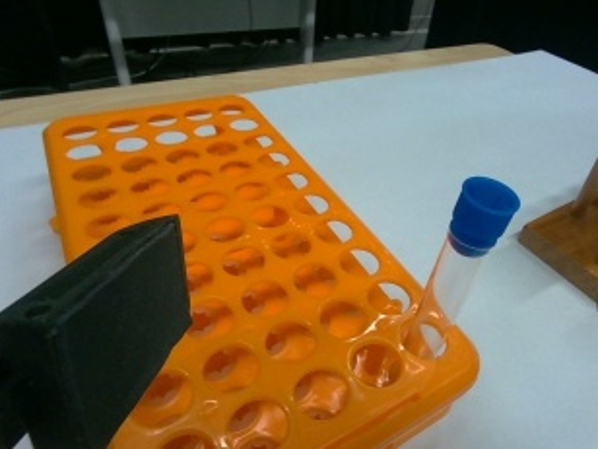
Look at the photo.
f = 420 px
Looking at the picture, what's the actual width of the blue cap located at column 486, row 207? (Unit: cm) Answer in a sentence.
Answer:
Width-wise, the blue cap located at column 486, row 207 comes in at 1.4 cm.
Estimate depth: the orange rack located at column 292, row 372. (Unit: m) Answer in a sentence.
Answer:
The depth of the orange rack located at column 292, row 372 is 0.145 m.
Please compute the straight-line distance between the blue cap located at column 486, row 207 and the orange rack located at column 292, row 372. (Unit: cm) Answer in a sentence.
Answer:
The orange rack located at column 292, row 372 lies at a distance from the blue cap located at column 486, row 207 of about 8.6 cm.
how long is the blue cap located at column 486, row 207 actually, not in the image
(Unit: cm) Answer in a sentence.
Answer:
The real-world length of the blue cap located at column 486, row 207 comes to approximately 2.2 cm.
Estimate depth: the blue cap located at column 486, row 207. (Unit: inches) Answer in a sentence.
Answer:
The depth of the blue cap located at column 486, row 207 is 4.4 in.
